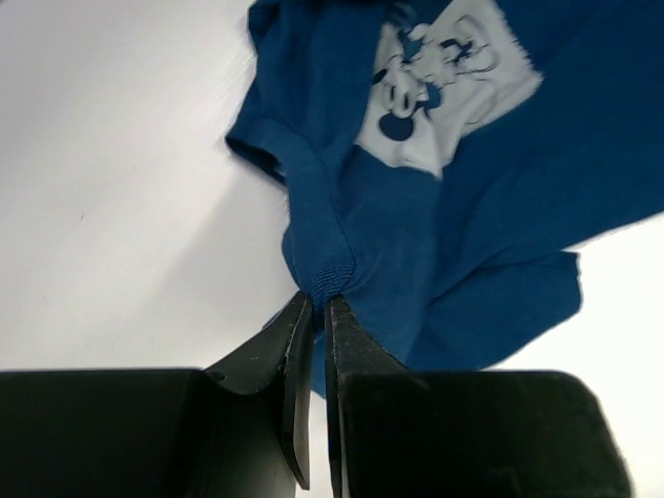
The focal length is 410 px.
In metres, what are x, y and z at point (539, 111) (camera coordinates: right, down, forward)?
(0.157, -0.104, 0.309)

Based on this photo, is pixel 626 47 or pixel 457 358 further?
pixel 626 47

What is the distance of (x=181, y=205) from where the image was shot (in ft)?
1.038

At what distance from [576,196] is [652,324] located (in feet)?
0.358

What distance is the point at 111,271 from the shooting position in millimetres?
313

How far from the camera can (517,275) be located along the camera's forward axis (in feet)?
0.930

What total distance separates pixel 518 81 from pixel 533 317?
7.11 inches

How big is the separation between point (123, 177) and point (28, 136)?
8.5 centimetres

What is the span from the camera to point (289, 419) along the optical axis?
0.248 feet

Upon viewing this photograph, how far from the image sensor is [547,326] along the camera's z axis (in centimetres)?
28.4

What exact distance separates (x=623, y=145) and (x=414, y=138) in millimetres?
159

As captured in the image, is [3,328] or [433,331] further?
[3,328]

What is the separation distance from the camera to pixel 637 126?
0.305m

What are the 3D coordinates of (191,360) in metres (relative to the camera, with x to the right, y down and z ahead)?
(-0.104, 0.083, 0.304)

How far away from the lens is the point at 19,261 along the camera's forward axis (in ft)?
1.039

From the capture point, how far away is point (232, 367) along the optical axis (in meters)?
0.080

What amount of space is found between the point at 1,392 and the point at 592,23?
0.408m

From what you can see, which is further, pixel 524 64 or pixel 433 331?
pixel 524 64

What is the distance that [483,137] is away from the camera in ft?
1.008

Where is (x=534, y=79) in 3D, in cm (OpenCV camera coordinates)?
(15.6, -13.1, 31.5)

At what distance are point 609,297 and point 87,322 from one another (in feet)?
1.282
